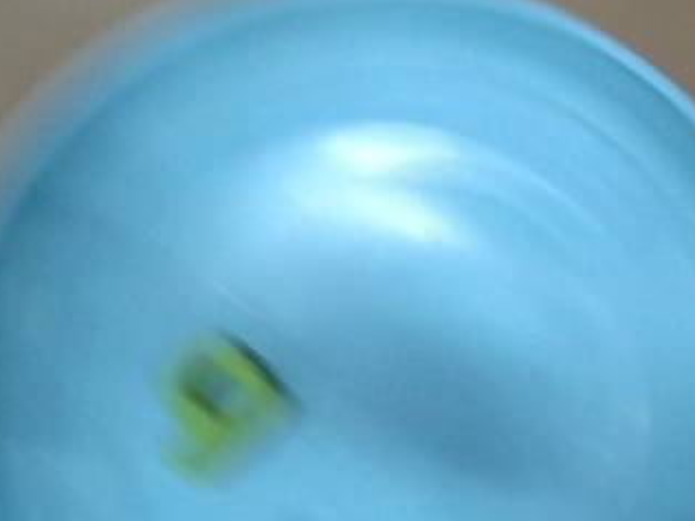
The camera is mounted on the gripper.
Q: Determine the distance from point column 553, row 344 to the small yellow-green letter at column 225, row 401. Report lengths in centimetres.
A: Just about 8.0 cm.
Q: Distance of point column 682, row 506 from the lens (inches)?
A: Approximately 7.4 in.
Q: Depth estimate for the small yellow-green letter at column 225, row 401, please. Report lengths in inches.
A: Around 8.3 in.
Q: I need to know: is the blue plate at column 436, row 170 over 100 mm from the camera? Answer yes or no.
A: yes
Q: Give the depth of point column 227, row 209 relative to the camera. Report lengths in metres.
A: Approximately 0.208 m.
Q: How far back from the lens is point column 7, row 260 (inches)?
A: Roughly 8.1 in from the viewpoint.
